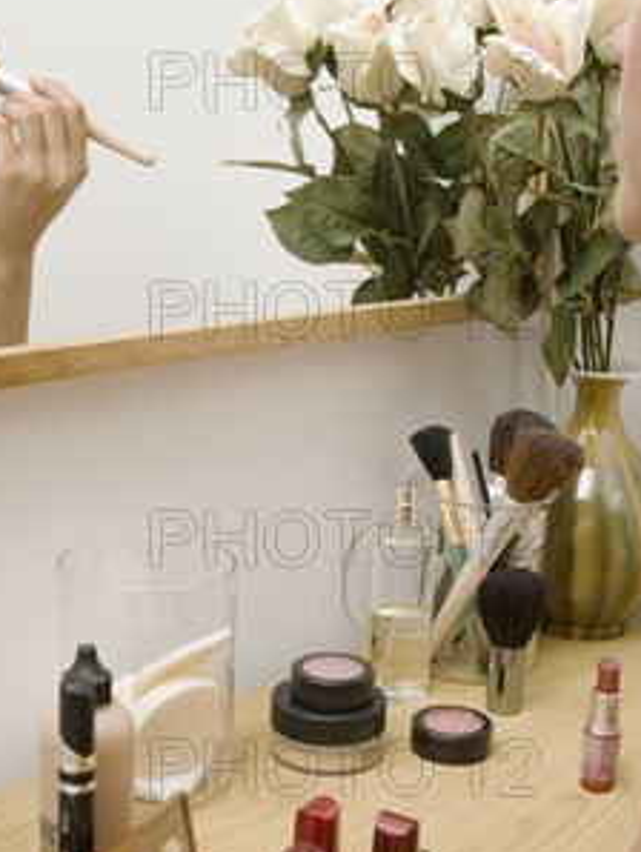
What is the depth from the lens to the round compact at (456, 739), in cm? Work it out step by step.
Edges: (410, 735), (492, 735)
Real span across the view ≈ 5.4 cm
Span in the image = 492 - 410 = 82 px
Focal length ≈ 1560 px
Distance from the camera = focal length × real span / span in the image = 1560 × 5.4 / 82 = 102.7 cm
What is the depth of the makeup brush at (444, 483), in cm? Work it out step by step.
Edges: (424, 425), (464, 549)
Real span across the view ≈ 9.6 cm
Span in the image = √((464 - 424)² + (549 - 425)²) = 130 px
Distance from the camera = focal length × real span / span in the image = 1560 × 9.6 / 130 = 115.2 cm
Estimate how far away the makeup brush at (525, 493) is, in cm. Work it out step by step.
Edges: (583, 451), (429, 654)
Real span across the view ≈ 18.2 cm
Span in the image = √((583 - 429)² + (654 - 451)²) = 255 px
Distance from the camera = focal length × real span / span in the image = 1560 × 18.2 / 255 = 111.3 cm
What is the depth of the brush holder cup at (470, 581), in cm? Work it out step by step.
Edges: (544, 499), (431, 667)
Real span across the view ≈ 14.8 cm
Span in the image = √((544 - 431)² + (667 - 499)²) = 202 px
Distance from the camera = focal length × real span / span in the image = 1560 × 14.8 / 202 = 114.3 cm
